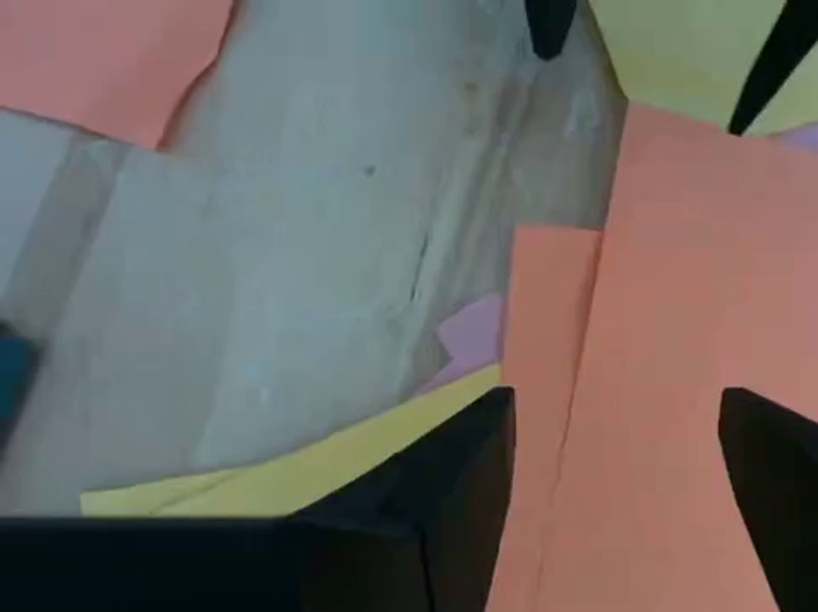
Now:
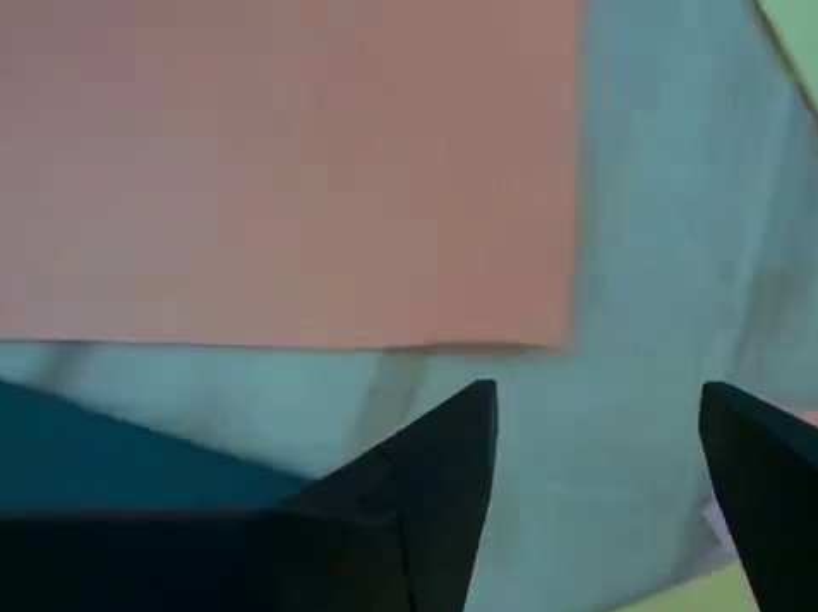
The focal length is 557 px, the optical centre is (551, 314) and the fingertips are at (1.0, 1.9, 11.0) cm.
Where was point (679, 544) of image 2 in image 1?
[408, 364]
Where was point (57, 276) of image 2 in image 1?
out of view
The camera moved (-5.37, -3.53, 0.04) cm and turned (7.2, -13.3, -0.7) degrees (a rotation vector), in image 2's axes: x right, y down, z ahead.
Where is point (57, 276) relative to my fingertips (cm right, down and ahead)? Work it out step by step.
In image 1: out of view, so can't triangulate
Estimated depth ≈ 20.1 cm
Right of the camera ≈ -18.1 cm
Down from the camera ≈ -1.4 cm
Offset = (right, down, depth) - fingertips = (-18.1, -1.4, 20.1) - (1.0, 1.9, 11.0) = (-19.1, -3.3, 9.1) cm
Between the fingers? no
